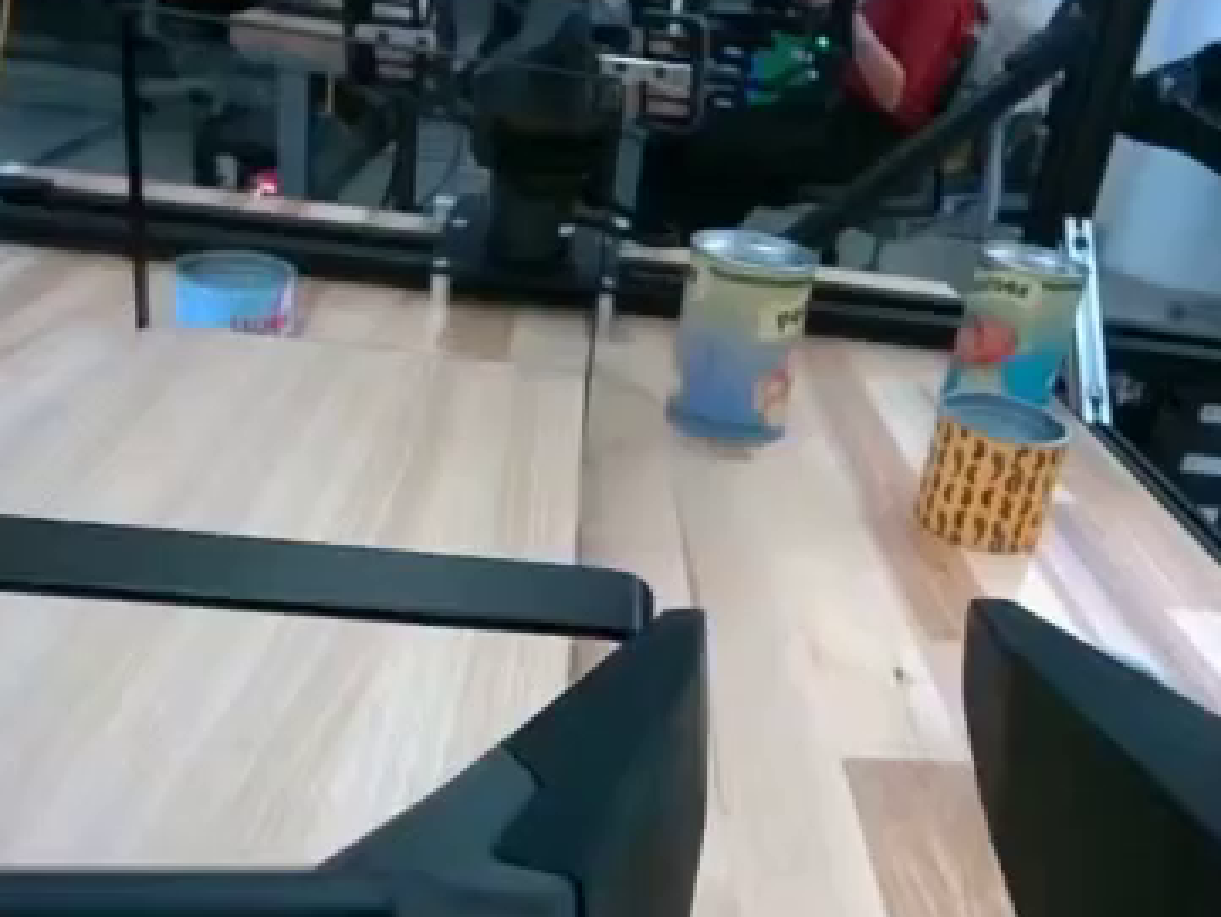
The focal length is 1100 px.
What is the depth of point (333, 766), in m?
0.263
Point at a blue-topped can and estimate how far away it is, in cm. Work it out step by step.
Pixel: (752, 269)
Edges: (682, 326), (795, 344)
Span in the image = √((795 − 682)² + (344 − 326)²) = 114 px
True span ≈ 6.0 cm
Distance from the camera = focal length × true span / span in the image = 1100 × 6.0 / 114 = 57.9 cm
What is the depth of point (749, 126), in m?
1.896
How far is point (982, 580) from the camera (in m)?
0.492
